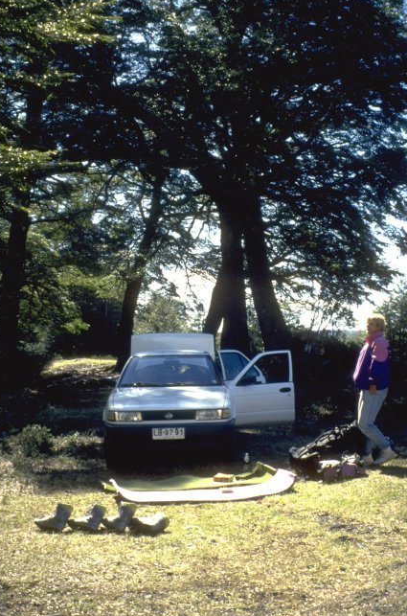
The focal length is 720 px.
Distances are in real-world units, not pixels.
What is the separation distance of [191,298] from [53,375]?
790 centimetres

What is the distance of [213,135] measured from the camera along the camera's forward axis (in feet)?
70.7

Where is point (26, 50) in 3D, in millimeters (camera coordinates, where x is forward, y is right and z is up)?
(10956, -2668, 3879)

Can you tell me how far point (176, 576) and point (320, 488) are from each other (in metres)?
3.67

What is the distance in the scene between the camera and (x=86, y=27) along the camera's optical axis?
11036mm

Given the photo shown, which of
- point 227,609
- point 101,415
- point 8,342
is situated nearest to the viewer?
point 227,609

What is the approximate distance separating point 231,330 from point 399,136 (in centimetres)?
840

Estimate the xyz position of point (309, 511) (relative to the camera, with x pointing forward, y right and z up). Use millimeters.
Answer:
(7195, 1069, -2041)

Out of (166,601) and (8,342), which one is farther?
(8,342)

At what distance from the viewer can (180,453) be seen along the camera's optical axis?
10.2 metres

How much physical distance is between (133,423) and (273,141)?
1270 cm

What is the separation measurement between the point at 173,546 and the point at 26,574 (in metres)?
1.32

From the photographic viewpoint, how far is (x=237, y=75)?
19.5 meters

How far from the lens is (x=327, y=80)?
19873 mm

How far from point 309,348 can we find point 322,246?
4.35m

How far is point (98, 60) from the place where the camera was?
19940 millimetres

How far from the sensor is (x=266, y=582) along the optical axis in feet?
16.4

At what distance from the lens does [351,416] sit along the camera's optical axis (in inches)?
718

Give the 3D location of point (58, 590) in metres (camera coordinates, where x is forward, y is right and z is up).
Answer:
(4.87, -0.98, -1.92)

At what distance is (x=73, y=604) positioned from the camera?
4.58 meters

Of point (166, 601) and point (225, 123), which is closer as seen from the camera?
point (166, 601)

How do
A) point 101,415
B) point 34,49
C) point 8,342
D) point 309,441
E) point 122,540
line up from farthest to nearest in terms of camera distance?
point 8,342
point 101,415
point 309,441
point 34,49
point 122,540
